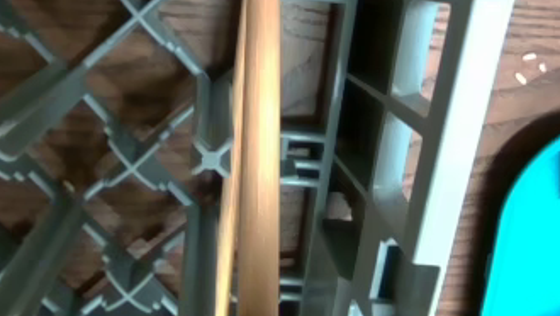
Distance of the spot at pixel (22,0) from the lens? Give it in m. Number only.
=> 0.203
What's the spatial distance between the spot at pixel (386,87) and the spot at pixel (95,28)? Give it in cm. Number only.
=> 11.3
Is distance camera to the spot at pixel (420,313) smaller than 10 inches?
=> yep
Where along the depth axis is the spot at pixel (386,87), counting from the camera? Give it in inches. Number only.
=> 6.8
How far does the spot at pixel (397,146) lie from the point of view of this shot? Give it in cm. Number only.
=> 16.8
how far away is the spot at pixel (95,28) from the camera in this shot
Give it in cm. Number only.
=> 20.9
